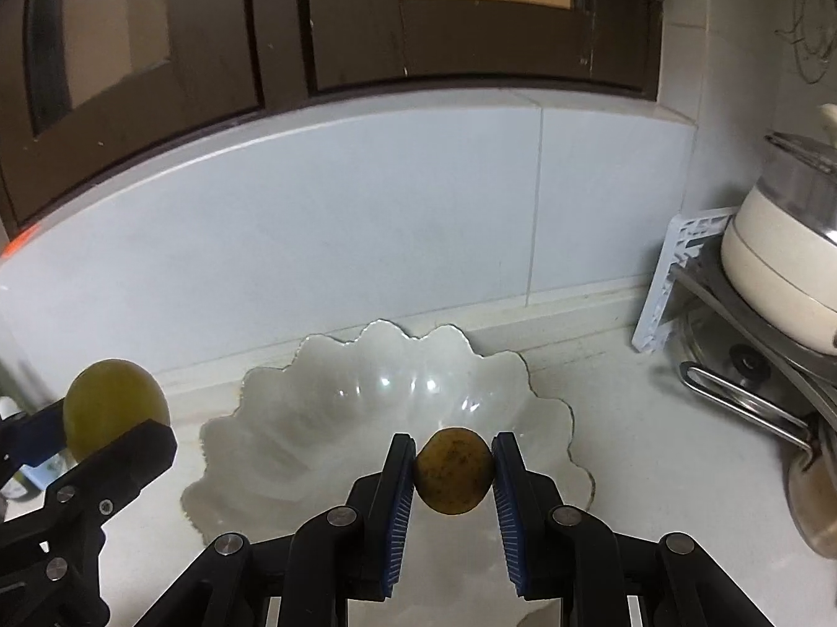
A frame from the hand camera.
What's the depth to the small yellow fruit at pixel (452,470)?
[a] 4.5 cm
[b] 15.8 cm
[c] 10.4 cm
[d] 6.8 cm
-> c
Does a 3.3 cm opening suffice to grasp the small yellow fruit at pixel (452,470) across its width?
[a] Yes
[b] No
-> a
